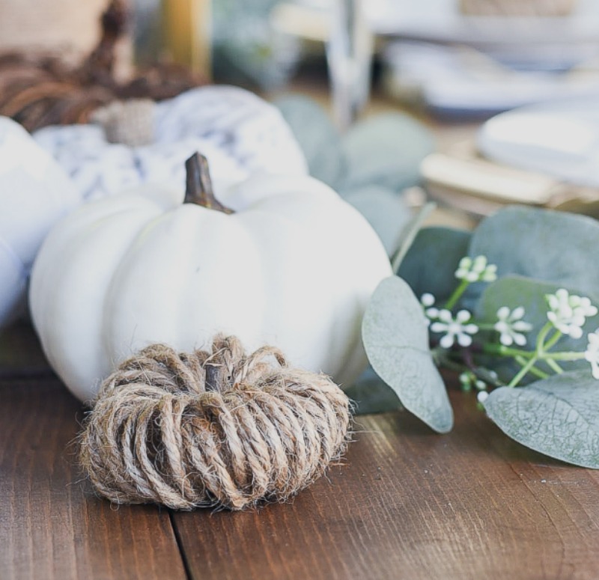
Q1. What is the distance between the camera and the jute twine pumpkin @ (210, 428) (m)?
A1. about 0.44 m

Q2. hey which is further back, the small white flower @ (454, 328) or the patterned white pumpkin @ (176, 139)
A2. the patterned white pumpkin

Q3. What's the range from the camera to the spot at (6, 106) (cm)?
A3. about 66 cm

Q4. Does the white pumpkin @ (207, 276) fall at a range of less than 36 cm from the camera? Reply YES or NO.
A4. NO

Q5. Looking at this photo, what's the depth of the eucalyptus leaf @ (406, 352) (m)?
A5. about 0.50 m

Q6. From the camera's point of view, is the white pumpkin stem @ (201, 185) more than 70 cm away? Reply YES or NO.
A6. NO

